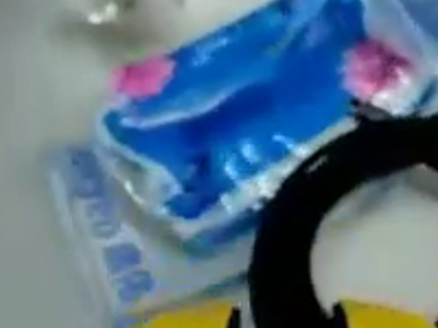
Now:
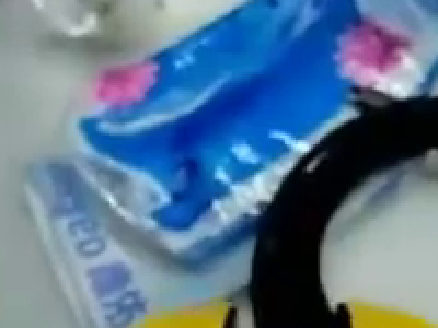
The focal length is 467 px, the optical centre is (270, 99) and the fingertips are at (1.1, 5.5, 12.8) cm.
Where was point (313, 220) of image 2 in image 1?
[308, 218]
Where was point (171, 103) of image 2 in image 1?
[188, 102]
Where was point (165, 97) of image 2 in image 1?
[182, 95]
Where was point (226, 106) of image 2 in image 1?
[238, 108]
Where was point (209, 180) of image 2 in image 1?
[218, 175]
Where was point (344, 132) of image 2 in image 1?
[343, 141]
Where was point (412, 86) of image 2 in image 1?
[407, 104]
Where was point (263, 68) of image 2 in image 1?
[275, 77]
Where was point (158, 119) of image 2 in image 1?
[175, 116]
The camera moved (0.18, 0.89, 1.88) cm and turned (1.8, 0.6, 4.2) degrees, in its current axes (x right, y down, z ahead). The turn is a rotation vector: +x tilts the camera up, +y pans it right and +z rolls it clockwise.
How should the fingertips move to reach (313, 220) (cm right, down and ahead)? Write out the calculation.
In image 1: (308, 218)
Lens distortion: small
With the camera's turn undone = (308, 218) rotated by (-1.8, -0.6, -4.2) degrees = (313, 231)
Shift in y = 231 - 220 = 11 px
Pixels from centre = 231 - 99 = 132 px
Depth = (focal length · move down - pixels from centre · move ahead) / shift = (467 · 0.89 - 132 · 1.88) / 11 = (415.63 - 248.16) / 11 = 167.47 / 11 = 15.2 cm
Right of the camera ≈ 1.5 cm
Down from the camera ≈ 4.1 cm
Offset = (right, down, depth) - fingertips = (1.5, 4.1, 15.2) - (1.1, 5.5, 12.8) = (0.4, -1.4, 2.4) cm
Would the fingertips close on that exact spot? no
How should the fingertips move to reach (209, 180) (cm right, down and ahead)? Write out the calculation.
In image 1: (218, 175)
Lens distortion: small
With the camera's turn undone = (218, 175) rotated by (-1.8, -0.6, -4.2) degrees = (219, 194)
Shift in y = 194 - 180 = 14 px
Pixels from centre = 194 - 99 = 95 px
Depth = (focal length · move down - pixels from centre · move ahead) / shift = (467 · 0.89 - 95 · 1.88) / 14 = (415.63 - 178.6) / 14 = 237.03 / 14 = 16.9 cm
Right of the camera = (x - centre x) · depth / focal length = (209 - 270) · 16.9 / 467 = -2.2 cm
Down from the camera = (y - centre y) · depth / focal length = (180 - 99) · 16.9 / 467 = 2.9 cm
Offset = (right, down, depth) - fingertips = (-2.2, 2.9, 16.9) - (1.1, 5.5, 12.8) = (-3.3, -2.6, 4.1) cm
Would the fingertips close on that exact spot? no
